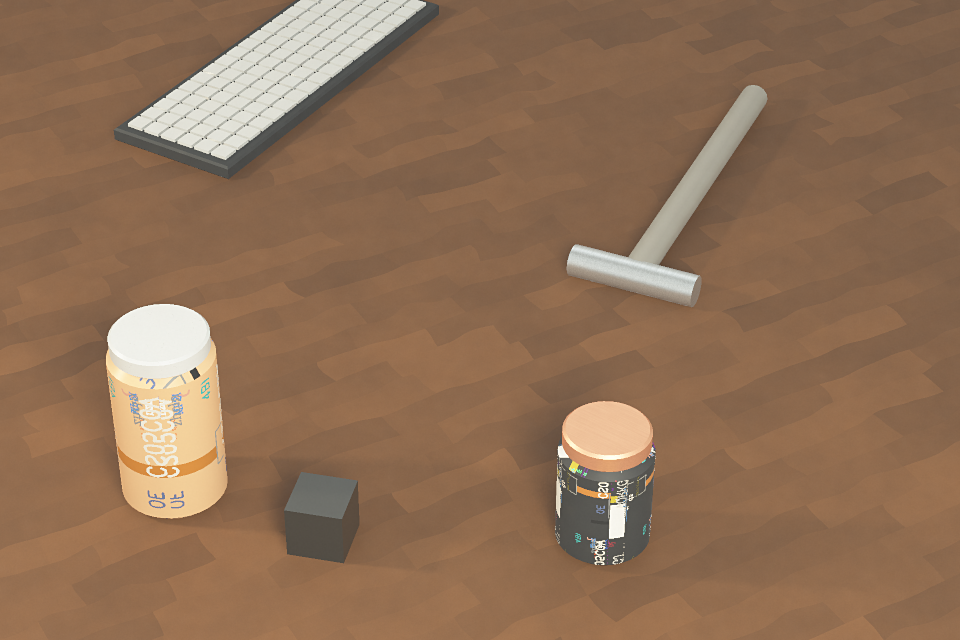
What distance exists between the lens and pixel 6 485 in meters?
1.581

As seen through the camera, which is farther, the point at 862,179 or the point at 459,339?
the point at 862,179

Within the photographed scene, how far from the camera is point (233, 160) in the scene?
1.914 m

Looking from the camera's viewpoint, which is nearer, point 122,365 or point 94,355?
point 122,365

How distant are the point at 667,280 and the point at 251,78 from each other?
0.501m

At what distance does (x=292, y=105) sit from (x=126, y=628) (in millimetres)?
669

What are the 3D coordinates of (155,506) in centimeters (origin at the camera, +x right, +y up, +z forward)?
(-23.4, -13.5, 153.8)

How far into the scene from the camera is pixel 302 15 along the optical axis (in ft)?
6.969

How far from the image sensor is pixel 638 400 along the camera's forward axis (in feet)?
5.458

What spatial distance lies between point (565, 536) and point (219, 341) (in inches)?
14.63

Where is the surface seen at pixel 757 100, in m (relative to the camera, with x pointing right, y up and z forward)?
(0.259, 0.205, 1.985)

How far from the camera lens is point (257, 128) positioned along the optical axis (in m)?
1.956

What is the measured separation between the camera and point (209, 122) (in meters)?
1.961

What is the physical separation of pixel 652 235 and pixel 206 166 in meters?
0.415

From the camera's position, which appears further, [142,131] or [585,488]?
[142,131]

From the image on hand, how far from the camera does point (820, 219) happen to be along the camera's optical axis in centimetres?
186.6

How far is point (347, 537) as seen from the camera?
4.969ft

